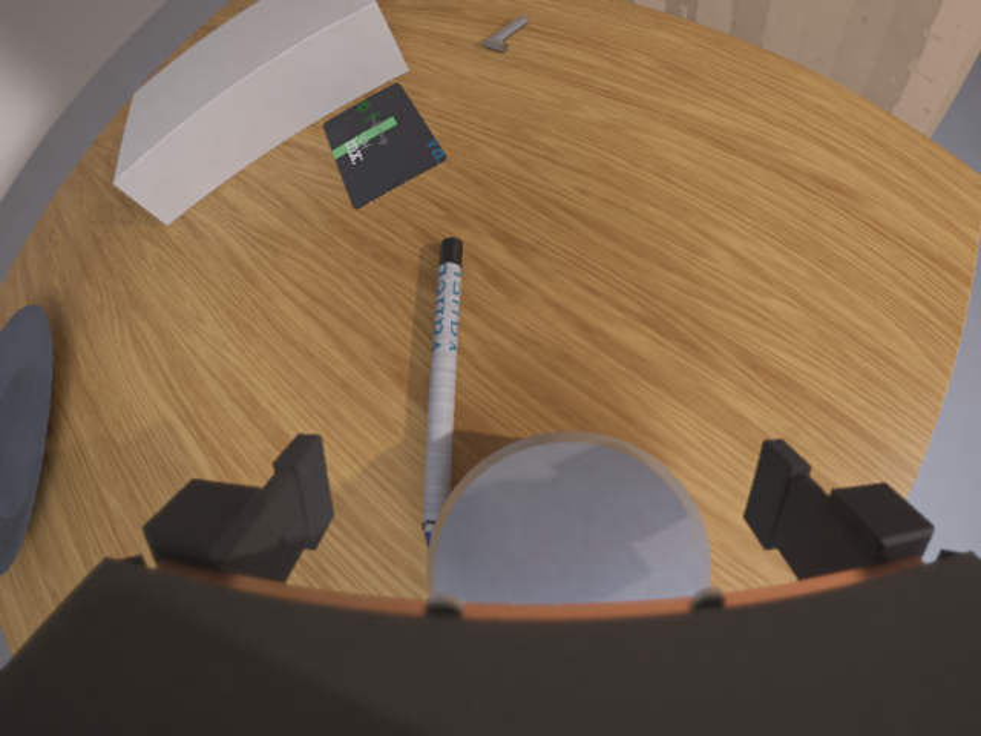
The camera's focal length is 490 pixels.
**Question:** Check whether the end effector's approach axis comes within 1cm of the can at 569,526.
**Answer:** No.

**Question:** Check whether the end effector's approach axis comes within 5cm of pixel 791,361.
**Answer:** No.

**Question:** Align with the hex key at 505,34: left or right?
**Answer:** Left.

